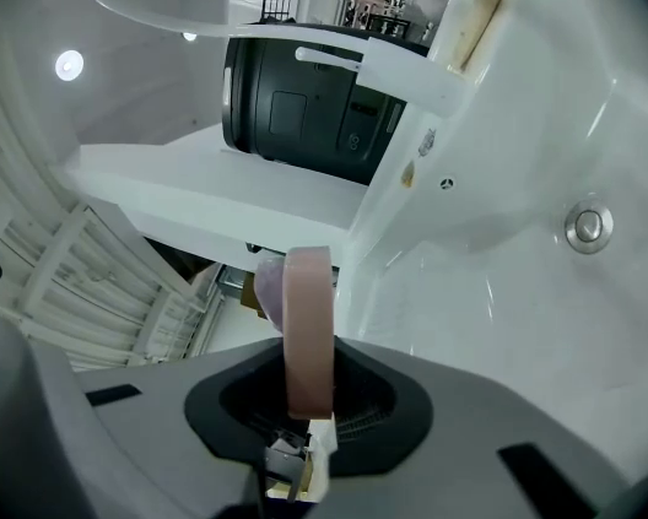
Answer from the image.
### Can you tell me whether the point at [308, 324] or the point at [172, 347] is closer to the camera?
the point at [308, 324]

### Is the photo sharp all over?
No, it looks rather soft, with the edges a bit blurry.

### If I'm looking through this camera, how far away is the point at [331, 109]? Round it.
around 0.51 m

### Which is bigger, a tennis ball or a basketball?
A basketball.

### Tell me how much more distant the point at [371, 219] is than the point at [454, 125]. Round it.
around 0.23 m

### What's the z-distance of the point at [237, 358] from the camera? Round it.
around 0.08 m

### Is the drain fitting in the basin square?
No, the drain fitting is round.

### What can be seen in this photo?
A glossy white basin with a round metal drain, a pinkish block, a dark plastic object, white structures and gripper parts.

